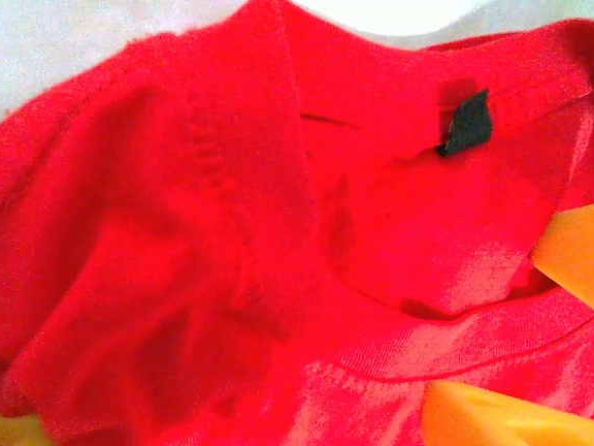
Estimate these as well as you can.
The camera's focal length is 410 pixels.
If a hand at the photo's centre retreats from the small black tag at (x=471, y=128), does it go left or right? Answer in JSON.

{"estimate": "left"}

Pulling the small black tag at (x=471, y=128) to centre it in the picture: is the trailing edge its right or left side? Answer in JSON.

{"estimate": "right"}

